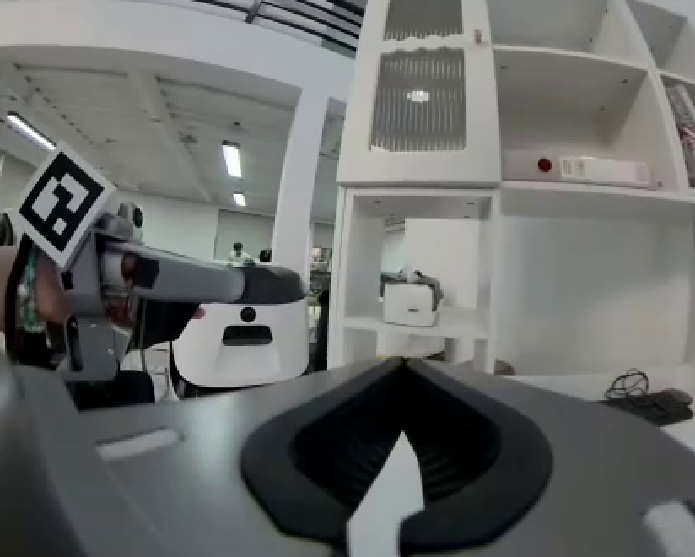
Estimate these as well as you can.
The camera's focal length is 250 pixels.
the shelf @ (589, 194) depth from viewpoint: 30.3 cm
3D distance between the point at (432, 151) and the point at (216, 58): 198.1 cm
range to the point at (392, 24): 40.6 cm
